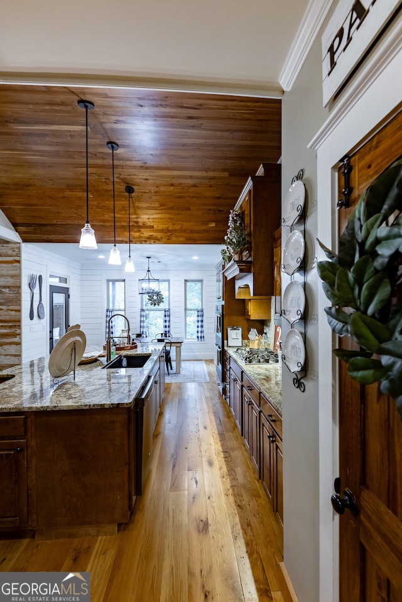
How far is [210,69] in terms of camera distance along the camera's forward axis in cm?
136

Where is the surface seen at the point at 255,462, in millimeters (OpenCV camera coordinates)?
(502, 1475, 2361)

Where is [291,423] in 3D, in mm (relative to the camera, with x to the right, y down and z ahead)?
(483, 656, 1384)

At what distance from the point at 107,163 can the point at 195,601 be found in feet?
12.7

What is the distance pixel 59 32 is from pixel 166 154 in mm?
1880

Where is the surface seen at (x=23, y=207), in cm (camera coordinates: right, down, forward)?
(-269, -142, 392)

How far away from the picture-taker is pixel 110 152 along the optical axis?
2.94 meters

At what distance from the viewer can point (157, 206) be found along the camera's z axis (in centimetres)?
388

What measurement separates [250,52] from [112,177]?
256cm

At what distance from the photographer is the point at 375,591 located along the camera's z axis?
2.61 feet

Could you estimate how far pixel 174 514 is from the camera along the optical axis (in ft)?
6.47

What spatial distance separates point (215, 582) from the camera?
58.1 inches

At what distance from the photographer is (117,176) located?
3322mm

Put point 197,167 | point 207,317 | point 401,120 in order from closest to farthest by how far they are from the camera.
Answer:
point 401,120
point 197,167
point 207,317

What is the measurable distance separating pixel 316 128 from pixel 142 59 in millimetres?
942

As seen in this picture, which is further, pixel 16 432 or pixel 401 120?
pixel 16 432

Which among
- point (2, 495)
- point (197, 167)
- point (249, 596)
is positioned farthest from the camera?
point (197, 167)

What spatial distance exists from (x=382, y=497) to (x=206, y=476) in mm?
1995

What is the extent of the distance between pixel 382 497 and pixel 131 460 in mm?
1579

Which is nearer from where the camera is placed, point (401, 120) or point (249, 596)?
point (401, 120)

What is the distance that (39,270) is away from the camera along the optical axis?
510 centimetres

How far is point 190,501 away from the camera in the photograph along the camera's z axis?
210 cm

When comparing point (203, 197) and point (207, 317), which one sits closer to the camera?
point (203, 197)
